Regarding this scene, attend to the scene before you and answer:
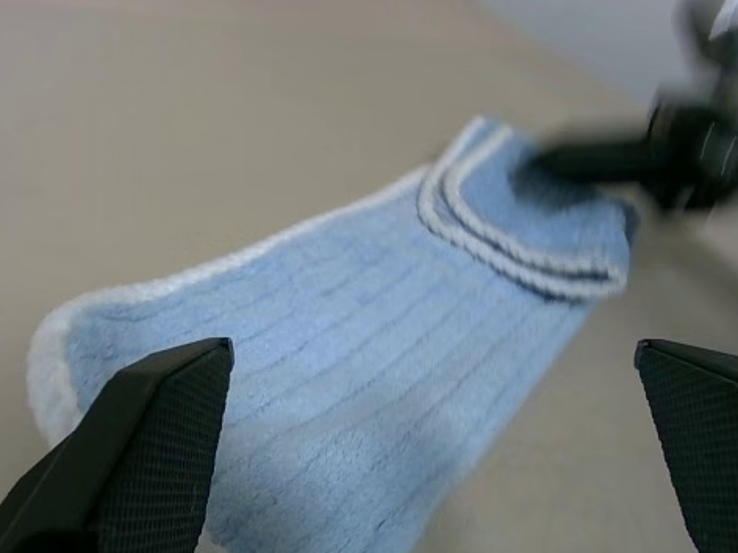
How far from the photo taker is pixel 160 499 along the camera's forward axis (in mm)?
71

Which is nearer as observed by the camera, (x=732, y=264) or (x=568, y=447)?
(x=568, y=447)

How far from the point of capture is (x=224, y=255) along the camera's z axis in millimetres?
224

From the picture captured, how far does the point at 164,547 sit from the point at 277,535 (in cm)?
7.8

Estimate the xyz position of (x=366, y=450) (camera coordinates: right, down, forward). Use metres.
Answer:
(-0.001, 0.049, 0.172)

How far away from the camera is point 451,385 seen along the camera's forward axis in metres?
0.211

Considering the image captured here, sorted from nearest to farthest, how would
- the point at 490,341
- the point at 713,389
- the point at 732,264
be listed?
the point at 713,389 → the point at 490,341 → the point at 732,264

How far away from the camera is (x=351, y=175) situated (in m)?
0.307

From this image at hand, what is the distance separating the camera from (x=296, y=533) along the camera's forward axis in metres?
0.146

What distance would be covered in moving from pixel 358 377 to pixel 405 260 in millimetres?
78

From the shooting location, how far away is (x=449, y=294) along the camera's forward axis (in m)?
0.252

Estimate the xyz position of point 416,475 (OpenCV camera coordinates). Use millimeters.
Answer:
(14, 58, 176)

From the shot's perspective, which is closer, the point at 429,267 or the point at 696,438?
the point at 696,438

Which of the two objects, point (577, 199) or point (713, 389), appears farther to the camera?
point (577, 199)

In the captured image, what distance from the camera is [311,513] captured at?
15.1cm

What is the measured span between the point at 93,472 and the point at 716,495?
0.250ft

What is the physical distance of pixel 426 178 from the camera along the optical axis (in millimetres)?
319

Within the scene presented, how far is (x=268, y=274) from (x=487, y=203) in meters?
0.130

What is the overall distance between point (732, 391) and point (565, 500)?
0.134 m

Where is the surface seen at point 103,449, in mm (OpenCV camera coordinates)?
(-28, 18, 64)

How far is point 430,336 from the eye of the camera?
0.745 feet

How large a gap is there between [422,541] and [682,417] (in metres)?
0.096

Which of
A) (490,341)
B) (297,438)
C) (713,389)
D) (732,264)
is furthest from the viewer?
(732,264)
